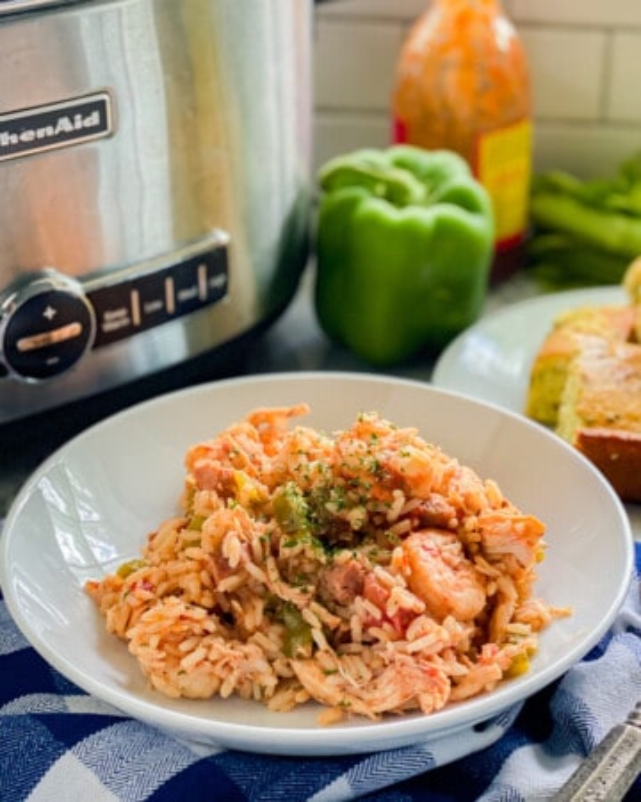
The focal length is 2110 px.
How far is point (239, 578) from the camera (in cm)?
78.4
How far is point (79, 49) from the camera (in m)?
0.84
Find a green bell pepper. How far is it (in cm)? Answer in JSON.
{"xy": [401, 250], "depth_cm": 102.2}
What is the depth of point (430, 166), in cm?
106.4
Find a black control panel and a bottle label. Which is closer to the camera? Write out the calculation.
Black control panel: at (159, 296), depth ≈ 91.7 cm
Bottle label: at (506, 177), depth ≈ 111.8 cm
Compare the depths: 91.7 < 111.8
Answer: black control panel
